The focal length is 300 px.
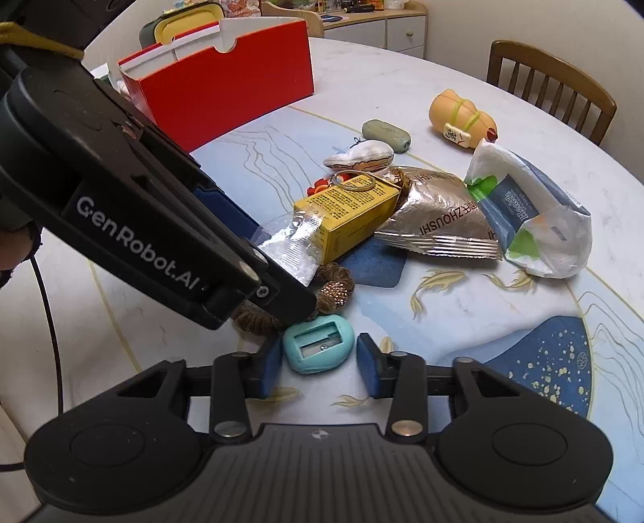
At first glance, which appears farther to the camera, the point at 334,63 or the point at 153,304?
the point at 334,63

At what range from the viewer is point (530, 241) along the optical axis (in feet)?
0.54

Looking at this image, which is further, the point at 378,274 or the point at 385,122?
the point at 385,122

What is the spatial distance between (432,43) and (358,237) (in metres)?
1.11

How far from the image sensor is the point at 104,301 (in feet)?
0.61

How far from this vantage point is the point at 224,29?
382 mm

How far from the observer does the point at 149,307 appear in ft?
0.60

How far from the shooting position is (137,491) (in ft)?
0.11

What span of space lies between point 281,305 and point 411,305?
0.278 ft

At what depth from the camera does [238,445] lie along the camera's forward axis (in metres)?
0.05

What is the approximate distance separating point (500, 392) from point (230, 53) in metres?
0.33

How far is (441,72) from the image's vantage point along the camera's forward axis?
0.38m

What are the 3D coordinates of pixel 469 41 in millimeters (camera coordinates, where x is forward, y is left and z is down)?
(716, -526, -780)

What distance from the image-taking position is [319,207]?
0.17 meters

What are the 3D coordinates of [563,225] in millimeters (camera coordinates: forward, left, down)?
(137, -150, -26)

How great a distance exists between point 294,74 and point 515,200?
0.28m

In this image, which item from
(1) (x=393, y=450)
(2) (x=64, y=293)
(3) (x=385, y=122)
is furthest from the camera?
(3) (x=385, y=122)

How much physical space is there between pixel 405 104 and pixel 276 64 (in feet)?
0.51

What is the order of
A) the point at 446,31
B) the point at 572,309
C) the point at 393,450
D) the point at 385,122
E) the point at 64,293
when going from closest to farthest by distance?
1. the point at 393,450
2. the point at 572,309
3. the point at 64,293
4. the point at 385,122
5. the point at 446,31

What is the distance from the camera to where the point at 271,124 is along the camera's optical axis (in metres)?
0.30

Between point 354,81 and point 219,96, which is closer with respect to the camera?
point 219,96

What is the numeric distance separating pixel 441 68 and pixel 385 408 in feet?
1.65

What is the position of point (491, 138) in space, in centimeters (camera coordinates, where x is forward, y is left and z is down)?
(22.6, -16.1, -11.9)
